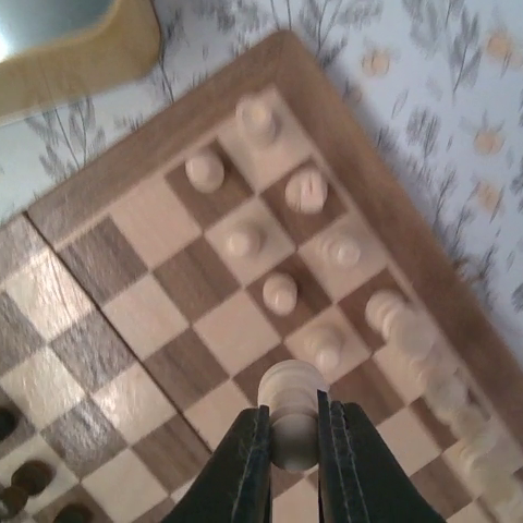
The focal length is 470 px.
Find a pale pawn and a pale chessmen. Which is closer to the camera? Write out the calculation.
Pale pawn: pixel (305, 190), depth ≈ 17.4 cm
Pale chessmen: pixel (203, 163), depth ≈ 20.3 cm
Comparison: 17.4 < 20.3
Closer to the camera: pale pawn
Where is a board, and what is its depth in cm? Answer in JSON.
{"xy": [112, 321], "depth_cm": 21.2}
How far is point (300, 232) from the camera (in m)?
0.21
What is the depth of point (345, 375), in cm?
22.1
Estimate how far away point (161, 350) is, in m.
0.21
